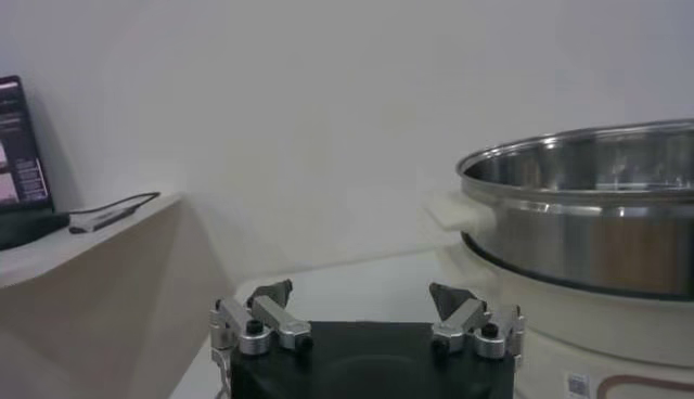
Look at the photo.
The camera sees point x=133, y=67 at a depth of 64 cm.
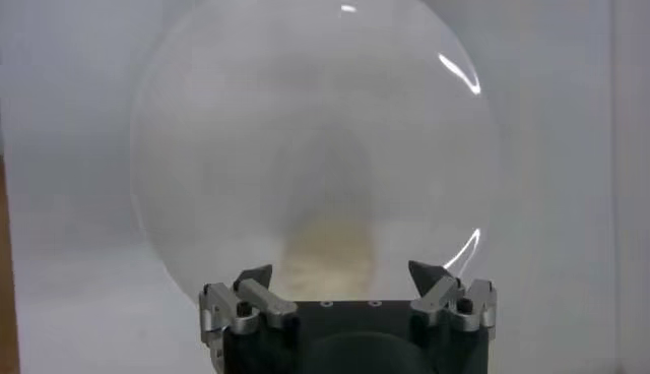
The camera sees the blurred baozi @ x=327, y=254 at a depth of 30 cm.
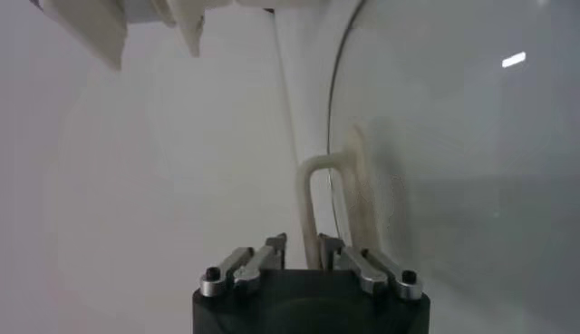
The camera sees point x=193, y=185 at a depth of 52 cm.
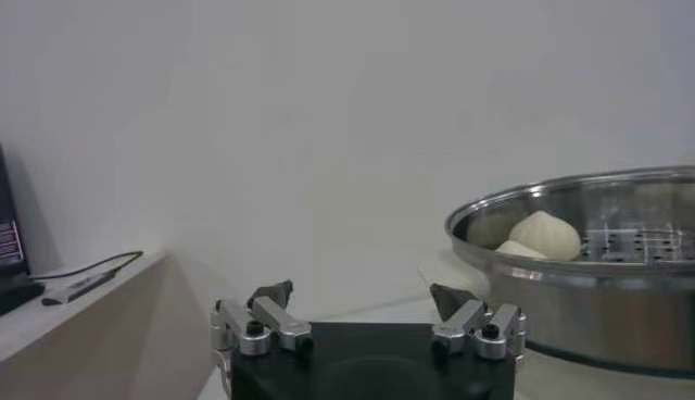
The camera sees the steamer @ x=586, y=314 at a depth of 23 cm.
